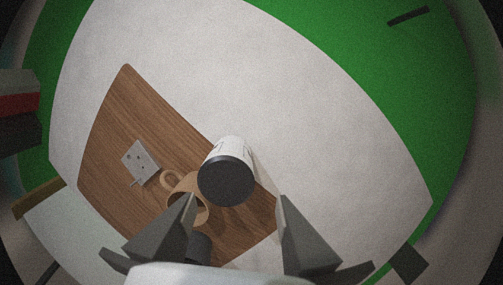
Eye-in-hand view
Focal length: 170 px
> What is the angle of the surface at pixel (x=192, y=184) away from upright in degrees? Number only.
1
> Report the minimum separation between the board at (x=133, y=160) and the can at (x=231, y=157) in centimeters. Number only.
11
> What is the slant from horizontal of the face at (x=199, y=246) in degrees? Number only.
86
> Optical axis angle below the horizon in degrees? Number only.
77
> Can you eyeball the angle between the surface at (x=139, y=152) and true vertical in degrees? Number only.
90
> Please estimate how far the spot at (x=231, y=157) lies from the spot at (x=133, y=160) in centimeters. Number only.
24
